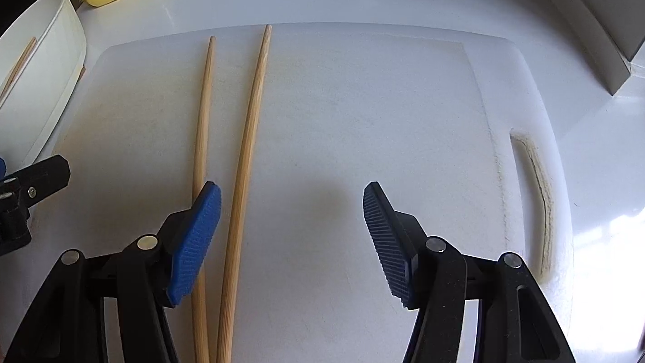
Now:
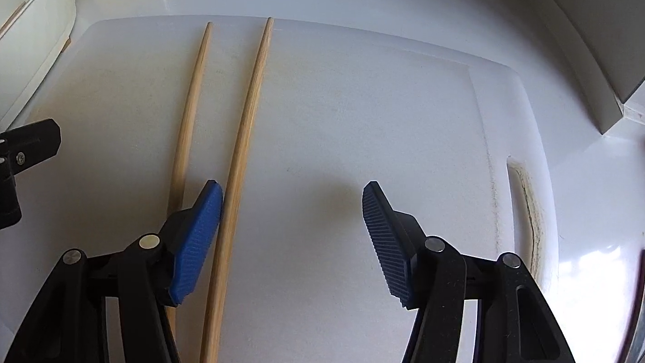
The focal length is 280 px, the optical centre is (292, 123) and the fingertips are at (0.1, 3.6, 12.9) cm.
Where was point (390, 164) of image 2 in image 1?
[388, 149]
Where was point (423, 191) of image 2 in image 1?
[423, 171]
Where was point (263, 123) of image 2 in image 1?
[264, 124]
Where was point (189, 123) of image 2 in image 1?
[203, 131]
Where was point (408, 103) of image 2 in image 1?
[403, 87]
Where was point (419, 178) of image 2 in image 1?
[418, 159]
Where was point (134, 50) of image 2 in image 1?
[145, 70]
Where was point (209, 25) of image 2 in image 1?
[212, 38]
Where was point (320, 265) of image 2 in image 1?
[326, 255]
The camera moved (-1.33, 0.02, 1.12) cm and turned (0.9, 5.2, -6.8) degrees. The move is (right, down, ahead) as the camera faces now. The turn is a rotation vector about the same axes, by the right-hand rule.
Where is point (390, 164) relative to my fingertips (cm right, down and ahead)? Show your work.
Match in image 1: (388, 149)
Lens distortion: small
Without the rotation = (388, 149) rotated by (-0.9, -5.2, 6.8) degrees = (357, 162)
Parallax in x = 357 − 390 = -33 px
Pixels from centre = 357 − 292 = 65 px
Depth = (focal length × move right − pixels from centre × move ahead) ÷ parallax = (280 × (-1.33) − 65 × 1.12) ÷ (-33) = (-372.4 − 72.8) ÷ (-33) = -445.2 ÷ (-33) = 13.5 cm
Right of the camera ≈ 4.9 cm
Down from the camera ≈ 2.1 cm
From the fingertips = (right, down, depth) − fingertips = (4.9, 2.1, 13.5) − (0.1, 3.6, 12.9) = (4.8, -1.5, 0.6) cm
Would the fingertips close on that exact spot? maybe
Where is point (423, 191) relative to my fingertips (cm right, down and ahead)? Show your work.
Match in image 1: (423, 171)
Lens distortion: large, but it mostly cancels out here
Without the rotation = (423, 171) rotated by (-0.9, -5.2, 6.8) degrees = (387, 187)
Parallax in x = 387 − 423 = -36 px
Pixels from centre = 387 − 292 = 95 px
Depth = (focal length × move right − pixels from centre × move ahead) ÷ parallax = (280 × (-1.33) − 95 × 1.12) ÷ (-36) = (-372.4 − 106.4) ÷ (-36) = -478.8 ÷ (-36) = 13.3 cm
Right of the camera ≈ 6.9 cm
Down from the camera ≈ 3.5 cm
From the fingertips = (right, down, depth) − fingertips = (6.9, 3.5, 13.3) − (0.1, 3.6, 12.9) = (6.8, -0.1, 0.4) cm
Would the fingertips close on that exact spot? no
